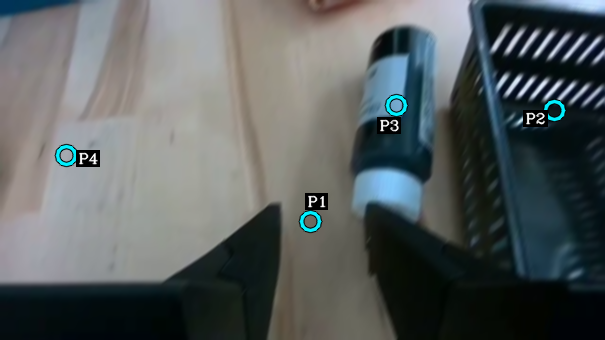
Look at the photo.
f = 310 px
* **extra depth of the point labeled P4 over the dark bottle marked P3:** 0.02m.
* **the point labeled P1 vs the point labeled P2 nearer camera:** The point labeled P1.
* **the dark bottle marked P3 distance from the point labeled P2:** 0.11m.
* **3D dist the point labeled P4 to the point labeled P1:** 0.13m.
